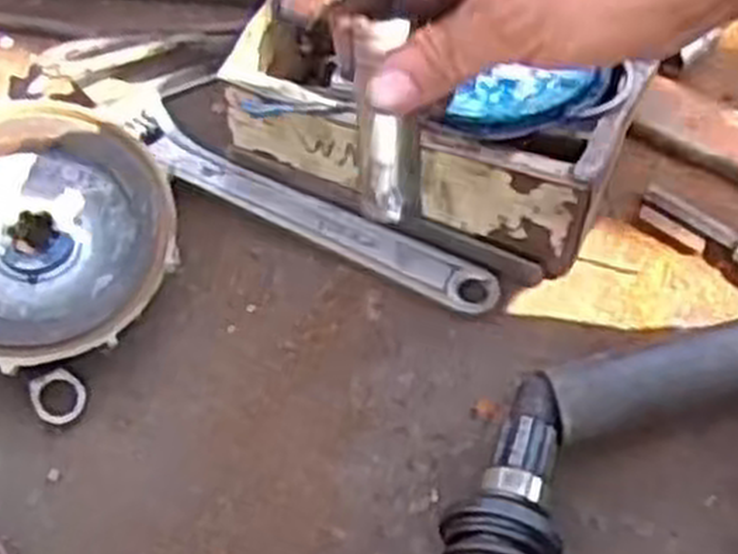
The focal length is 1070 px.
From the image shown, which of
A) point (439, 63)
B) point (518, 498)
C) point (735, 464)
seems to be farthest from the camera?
point (735, 464)

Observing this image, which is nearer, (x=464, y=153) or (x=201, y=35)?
(x=464, y=153)

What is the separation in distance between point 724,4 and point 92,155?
0.34m

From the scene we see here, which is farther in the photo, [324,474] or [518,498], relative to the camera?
[324,474]

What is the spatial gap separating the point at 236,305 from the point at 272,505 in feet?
0.38

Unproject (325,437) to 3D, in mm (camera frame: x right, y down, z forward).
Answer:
(-22, 81, 535)

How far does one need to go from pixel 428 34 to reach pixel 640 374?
201mm

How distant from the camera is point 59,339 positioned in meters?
0.53

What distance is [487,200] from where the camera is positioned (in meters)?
0.55

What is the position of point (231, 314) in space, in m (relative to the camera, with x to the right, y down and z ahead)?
(-0.074, 0.020, 0.575)

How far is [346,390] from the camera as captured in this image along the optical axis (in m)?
0.55

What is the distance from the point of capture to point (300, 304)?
1.898 ft

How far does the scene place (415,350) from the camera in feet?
1.83

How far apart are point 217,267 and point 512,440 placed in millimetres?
204

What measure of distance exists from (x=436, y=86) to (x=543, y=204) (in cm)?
15.6

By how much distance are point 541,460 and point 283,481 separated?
129 mm

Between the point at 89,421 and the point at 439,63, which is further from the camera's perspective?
the point at 89,421

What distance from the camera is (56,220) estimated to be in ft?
1.87

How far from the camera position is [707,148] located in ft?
2.01

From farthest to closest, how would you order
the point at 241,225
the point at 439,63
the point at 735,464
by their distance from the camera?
the point at 241,225
the point at 735,464
the point at 439,63

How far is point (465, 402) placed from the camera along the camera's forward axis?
544 mm

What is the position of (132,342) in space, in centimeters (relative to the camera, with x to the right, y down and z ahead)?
(-12.6, 3.5, 56.7)

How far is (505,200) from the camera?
1.774 ft
